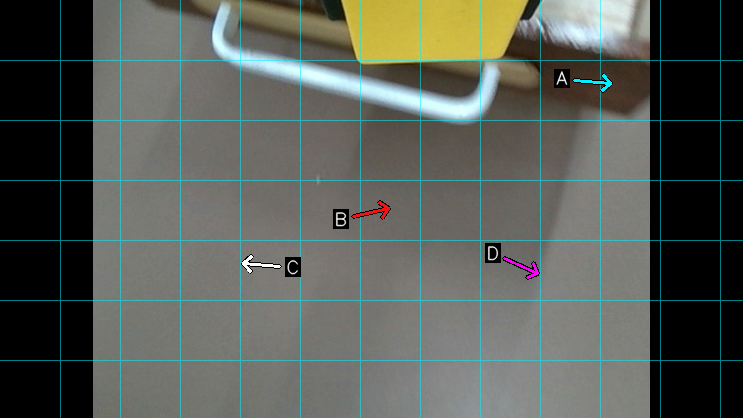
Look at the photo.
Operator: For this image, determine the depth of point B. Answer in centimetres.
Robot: 39.2 cm.
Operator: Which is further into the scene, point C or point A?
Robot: Point C.
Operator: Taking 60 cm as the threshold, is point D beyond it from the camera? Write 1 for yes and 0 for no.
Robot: 0
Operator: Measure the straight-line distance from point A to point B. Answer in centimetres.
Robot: 20.4 cm.
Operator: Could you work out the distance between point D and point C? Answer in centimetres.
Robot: 23.6 cm.
